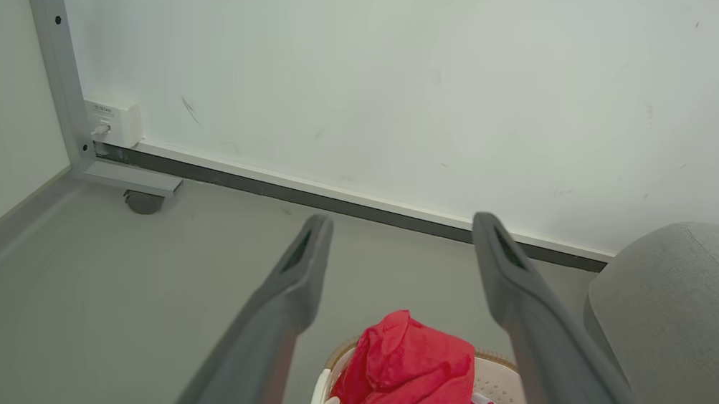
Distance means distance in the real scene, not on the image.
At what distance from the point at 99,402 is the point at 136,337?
96 mm

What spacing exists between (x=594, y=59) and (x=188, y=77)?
2.562 feet

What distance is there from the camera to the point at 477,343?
0.656 metres

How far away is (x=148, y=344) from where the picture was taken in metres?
0.547

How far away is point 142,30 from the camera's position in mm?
673

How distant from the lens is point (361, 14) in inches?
23.99

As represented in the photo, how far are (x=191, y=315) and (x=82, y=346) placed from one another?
142 millimetres

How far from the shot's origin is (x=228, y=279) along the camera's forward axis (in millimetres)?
665

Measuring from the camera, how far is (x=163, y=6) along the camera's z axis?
2.113 feet

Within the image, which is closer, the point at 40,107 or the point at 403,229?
the point at 40,107

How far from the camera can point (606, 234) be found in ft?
2.718

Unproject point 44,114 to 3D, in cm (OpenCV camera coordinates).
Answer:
(-51.2, -14.2, 59.8)

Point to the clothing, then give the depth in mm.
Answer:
(412, 373), 436 mm

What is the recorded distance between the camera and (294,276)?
8.7cm

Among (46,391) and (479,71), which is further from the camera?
(479,71)

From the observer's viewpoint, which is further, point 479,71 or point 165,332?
point 479,71

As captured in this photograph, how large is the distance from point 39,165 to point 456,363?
0.731 meters

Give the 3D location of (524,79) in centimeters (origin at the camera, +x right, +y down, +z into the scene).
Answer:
(31.6, -23.5, 63.6)
